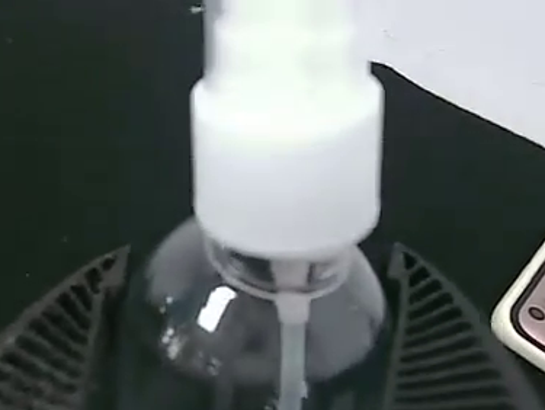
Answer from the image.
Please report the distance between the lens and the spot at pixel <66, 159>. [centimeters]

I'd estimate 24.4 cm.

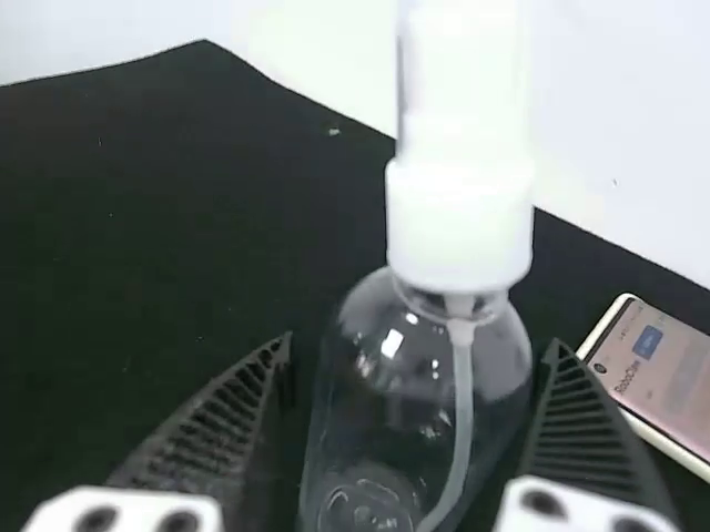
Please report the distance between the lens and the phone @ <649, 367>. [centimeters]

I'd estimate 20.7 cm.

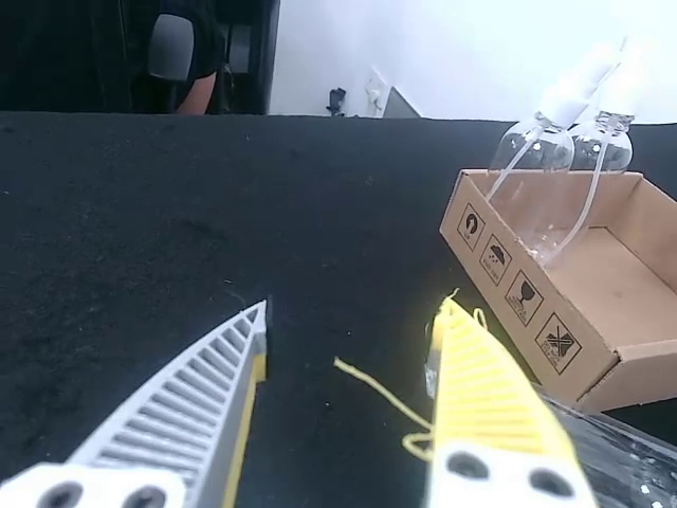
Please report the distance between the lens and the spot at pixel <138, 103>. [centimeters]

I'd estimate 82.6 cm.

